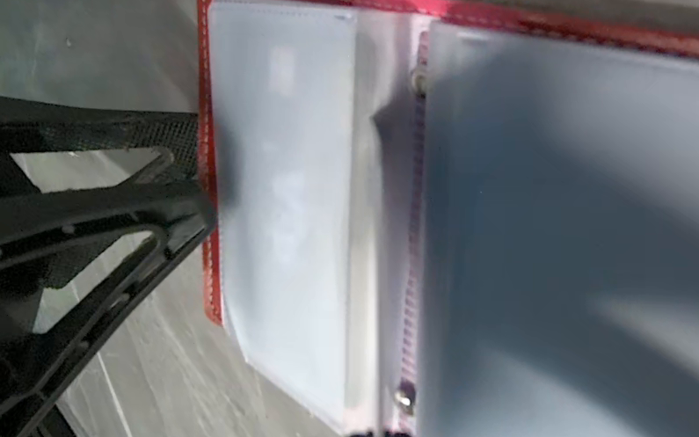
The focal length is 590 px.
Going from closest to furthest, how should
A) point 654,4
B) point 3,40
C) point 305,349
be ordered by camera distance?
1. point 654,4
2. point 305,349
3. point 3,40

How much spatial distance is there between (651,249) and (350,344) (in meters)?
0.082

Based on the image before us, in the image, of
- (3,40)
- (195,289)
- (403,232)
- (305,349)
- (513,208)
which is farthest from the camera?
(3,40)

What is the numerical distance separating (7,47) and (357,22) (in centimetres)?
26.4

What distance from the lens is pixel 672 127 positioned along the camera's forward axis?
8.6cm

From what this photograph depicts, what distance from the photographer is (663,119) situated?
8.6 centimetres

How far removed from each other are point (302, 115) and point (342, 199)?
0.072 ft

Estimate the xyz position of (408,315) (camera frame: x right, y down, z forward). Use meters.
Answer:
(0.014, 0.020, 0.140)

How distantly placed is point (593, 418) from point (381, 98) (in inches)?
2.78

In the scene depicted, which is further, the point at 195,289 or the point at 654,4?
the point at 195,289

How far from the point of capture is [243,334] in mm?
194

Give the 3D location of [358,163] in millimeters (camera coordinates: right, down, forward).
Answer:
(3, -13, 136)

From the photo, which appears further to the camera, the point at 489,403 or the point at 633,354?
the point at 489,403

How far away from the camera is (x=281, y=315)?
17.5 cm

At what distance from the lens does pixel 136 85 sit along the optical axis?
8.46 inches

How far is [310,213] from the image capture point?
0.503 feet

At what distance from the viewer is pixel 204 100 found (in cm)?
17.5

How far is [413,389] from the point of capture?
0.483ft

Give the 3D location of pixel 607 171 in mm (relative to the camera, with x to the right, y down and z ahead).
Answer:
(42, -7, 95)

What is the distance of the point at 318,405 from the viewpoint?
177 millimetres

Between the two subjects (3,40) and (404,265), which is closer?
(404,265)

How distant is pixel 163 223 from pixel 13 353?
46mm
